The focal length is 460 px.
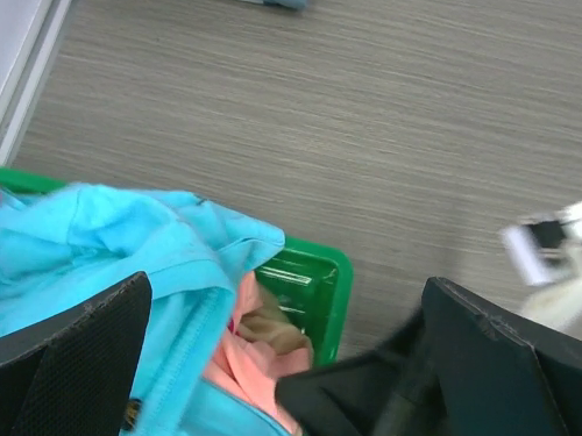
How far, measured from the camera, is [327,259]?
32.6cm

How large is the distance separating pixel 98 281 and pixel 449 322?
0.678 ft

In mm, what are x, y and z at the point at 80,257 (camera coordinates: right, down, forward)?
(-138, 26, 301)

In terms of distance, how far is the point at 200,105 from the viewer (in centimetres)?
42.2

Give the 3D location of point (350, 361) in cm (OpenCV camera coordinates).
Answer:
(3.0, 7.2, 22.6)

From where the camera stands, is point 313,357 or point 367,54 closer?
point 313,357

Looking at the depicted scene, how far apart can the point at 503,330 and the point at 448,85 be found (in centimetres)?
39.0

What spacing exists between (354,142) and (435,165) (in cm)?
7.7

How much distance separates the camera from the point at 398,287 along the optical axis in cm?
38.3

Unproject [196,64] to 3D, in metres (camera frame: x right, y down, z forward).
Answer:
(-0.089, -0.144, 0.433)

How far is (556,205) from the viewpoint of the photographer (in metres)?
0.409

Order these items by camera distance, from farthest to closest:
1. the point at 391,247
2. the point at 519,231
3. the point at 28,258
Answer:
the point at 391,247
the point at 28,258
the point at 519,231

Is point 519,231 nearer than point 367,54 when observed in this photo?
Yes

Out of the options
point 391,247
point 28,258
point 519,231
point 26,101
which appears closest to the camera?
point 519,231

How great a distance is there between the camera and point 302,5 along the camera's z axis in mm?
431

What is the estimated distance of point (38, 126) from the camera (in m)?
0.412

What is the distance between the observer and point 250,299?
33.3 centimetres

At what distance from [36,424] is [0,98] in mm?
451

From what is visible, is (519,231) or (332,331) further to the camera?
(332,331)

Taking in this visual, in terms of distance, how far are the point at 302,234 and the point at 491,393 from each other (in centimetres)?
29.6

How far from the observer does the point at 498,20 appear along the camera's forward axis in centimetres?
46.2

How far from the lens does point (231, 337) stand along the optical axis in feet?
0.896

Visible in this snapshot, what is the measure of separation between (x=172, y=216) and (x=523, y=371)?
216 millimetres
